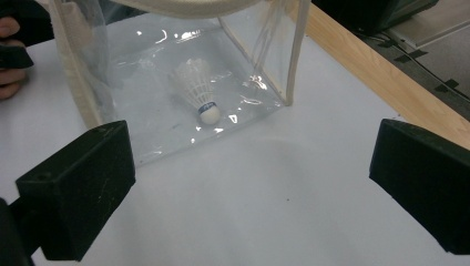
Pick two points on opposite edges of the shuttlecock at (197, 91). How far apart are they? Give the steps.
Actual span ≈ 4.5 cm
Edge pixels: (183, 95), (213, 88)
Span in pixels = √((213 − 183)² + (95 − 88)²) = 31 px
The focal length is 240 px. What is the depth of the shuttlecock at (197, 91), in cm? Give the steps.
Distance = focal length × actual span ÷ span in pixels = 240 × 4.5 ÷ 31 = 34.8 cm
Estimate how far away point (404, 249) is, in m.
0.242
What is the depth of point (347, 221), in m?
0.257
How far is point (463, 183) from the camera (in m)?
0.061
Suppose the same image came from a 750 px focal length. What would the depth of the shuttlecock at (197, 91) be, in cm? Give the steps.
Distance = focal length × actual span ÷ span in pixels = 750 × 4.5 ÷ 31 = 108.9 cm
